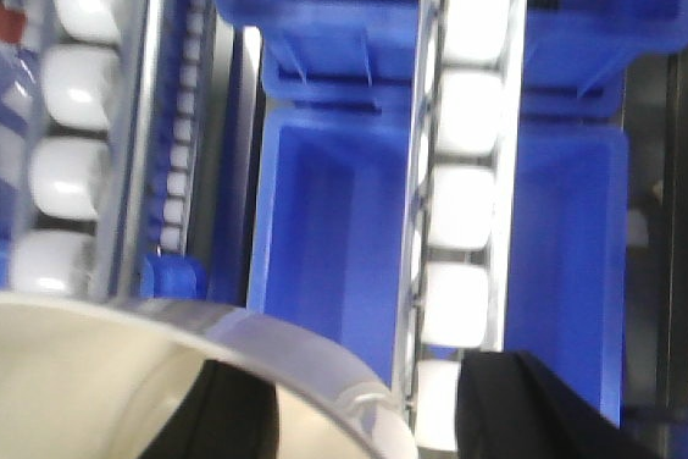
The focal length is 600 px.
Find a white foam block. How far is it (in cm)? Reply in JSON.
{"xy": [458, 287], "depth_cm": 22.6}
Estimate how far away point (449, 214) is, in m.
0.229
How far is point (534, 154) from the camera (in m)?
0.599
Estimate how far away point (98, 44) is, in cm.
22.0
